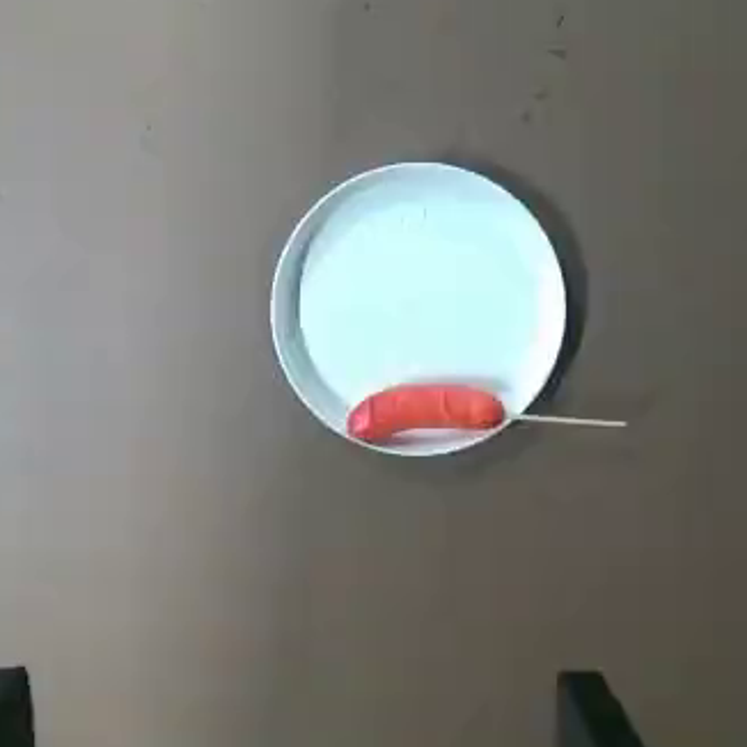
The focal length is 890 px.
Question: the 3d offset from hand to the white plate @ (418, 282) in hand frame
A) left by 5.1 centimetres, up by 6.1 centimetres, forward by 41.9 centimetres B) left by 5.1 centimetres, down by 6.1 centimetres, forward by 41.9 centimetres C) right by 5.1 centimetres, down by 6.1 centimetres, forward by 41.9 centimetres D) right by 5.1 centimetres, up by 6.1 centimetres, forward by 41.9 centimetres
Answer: D) right by 5.1 centimetres, up by 6.1 centimetres, forward by 41.9 centimetres

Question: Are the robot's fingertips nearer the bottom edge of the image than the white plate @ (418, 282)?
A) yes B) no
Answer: A) yes

